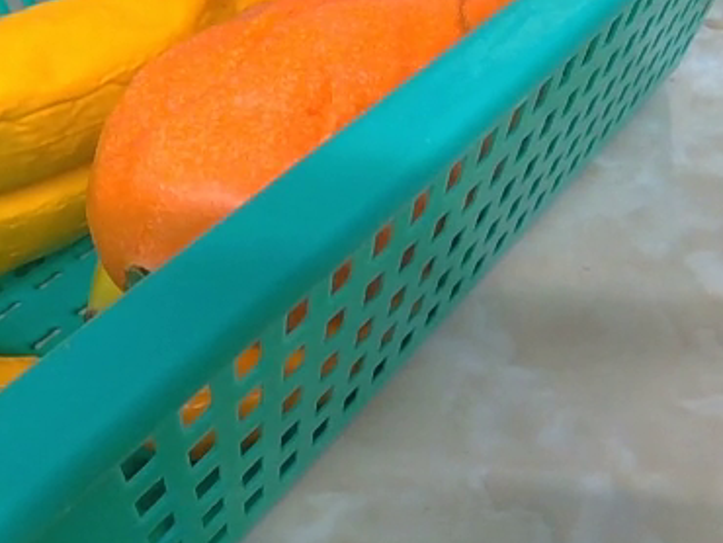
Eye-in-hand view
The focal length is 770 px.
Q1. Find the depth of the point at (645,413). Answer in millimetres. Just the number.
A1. 188

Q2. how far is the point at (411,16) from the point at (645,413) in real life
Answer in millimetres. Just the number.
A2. 111

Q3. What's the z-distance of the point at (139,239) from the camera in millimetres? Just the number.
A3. 125

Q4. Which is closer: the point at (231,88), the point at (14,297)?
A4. point at (231,88)

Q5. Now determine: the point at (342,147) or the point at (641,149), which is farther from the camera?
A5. point at (641,149)

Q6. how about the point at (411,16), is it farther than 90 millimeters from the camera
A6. yep

